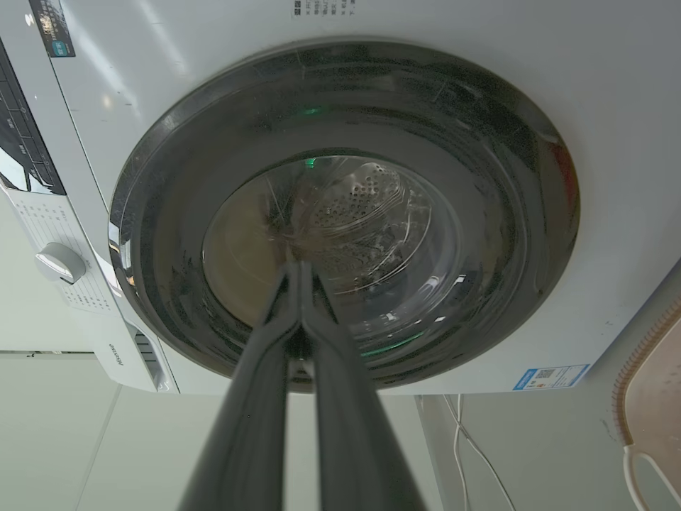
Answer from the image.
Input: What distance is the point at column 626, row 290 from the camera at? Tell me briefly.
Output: Somewhere near 53.3 centimetres.
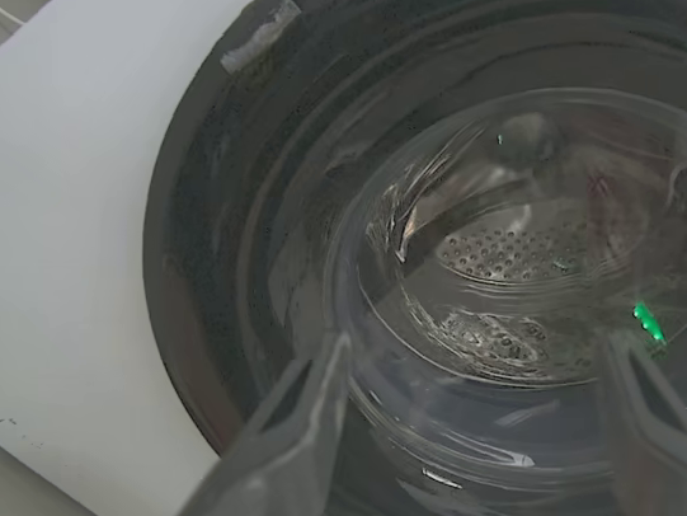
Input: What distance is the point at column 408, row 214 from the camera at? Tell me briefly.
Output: Somewhere near 42.3 centimetres.
